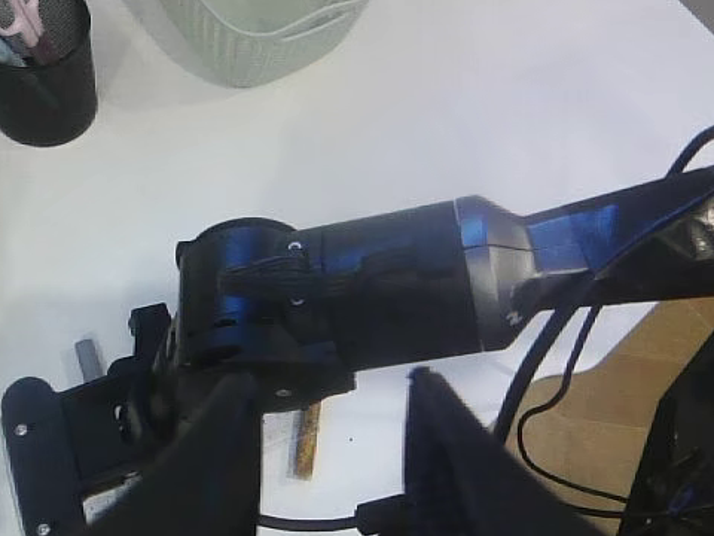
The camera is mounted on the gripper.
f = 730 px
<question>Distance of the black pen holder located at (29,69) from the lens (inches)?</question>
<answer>18.2 inches</answer>
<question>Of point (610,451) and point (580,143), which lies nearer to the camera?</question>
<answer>point (580,143)</answer>
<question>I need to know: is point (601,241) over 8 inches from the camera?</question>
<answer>yes</answer>
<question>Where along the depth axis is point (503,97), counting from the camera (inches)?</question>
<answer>27.1 inches</answer>
